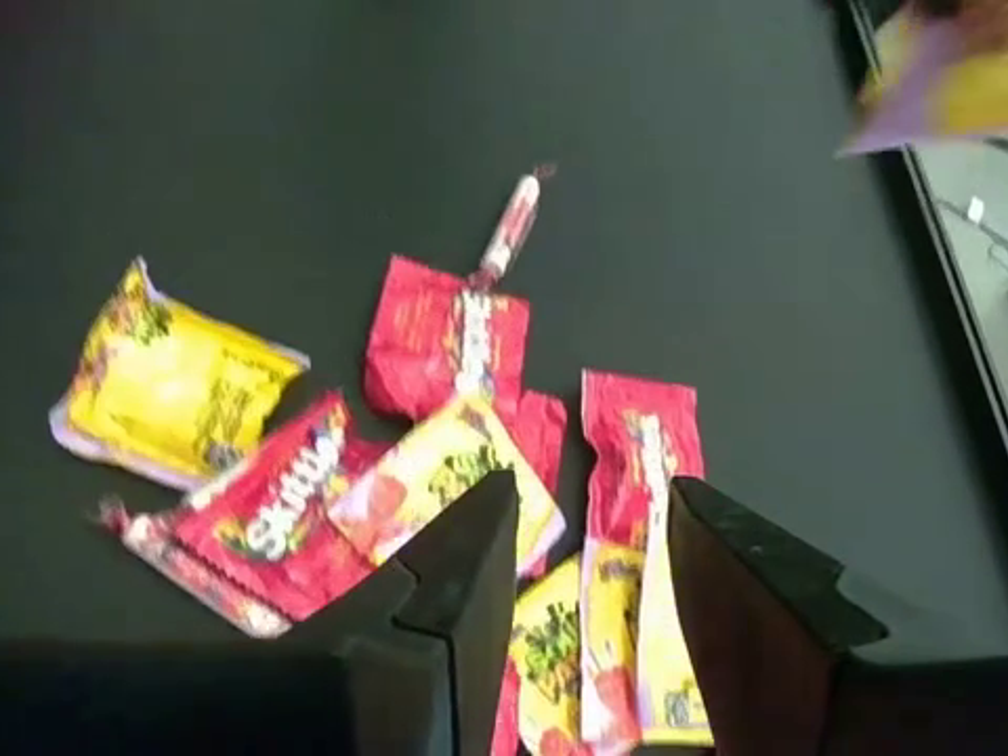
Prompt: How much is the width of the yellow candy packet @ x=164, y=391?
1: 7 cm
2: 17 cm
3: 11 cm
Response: 1

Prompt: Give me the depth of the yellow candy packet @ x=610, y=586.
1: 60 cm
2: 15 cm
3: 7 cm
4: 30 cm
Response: 4

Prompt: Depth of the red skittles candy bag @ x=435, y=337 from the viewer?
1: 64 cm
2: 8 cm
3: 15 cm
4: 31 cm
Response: 4

